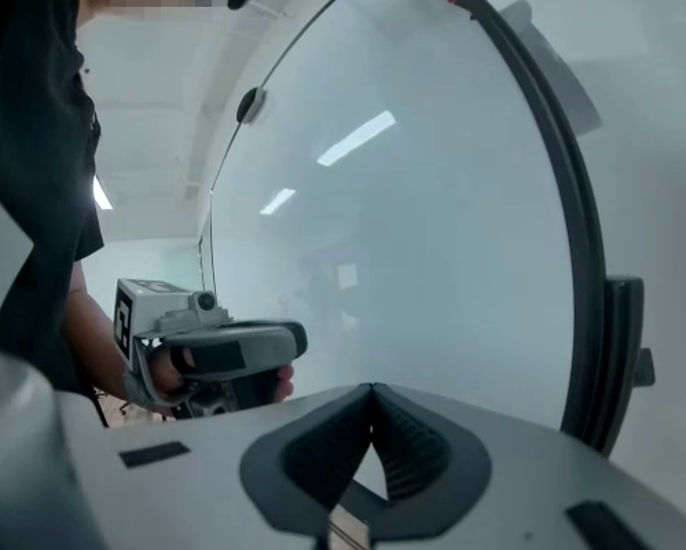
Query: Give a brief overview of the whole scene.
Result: A large glossy whiteboard with a dark frame edge fills much of the view in a pale-walled room. On the left, a person in dark clothing holds a grey and white device with a black-and-white square marker on it. The black jaws of a gripper are in the foreground at the bottom.
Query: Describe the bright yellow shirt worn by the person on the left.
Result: The person's shirt is dark, close to black, rather than bright yellow.
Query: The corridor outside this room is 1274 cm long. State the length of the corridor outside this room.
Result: The corridor outside this room is 1274 cm long.
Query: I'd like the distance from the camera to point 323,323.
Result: The camera sees point 323,323 at a depth of 28.0 centimetres.
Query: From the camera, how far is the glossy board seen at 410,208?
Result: Looking through the camera, the glossy board seen at 410,208 is about 17.0 centimetres away.
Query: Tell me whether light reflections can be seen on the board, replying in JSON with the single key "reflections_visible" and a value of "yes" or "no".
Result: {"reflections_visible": "yes"}
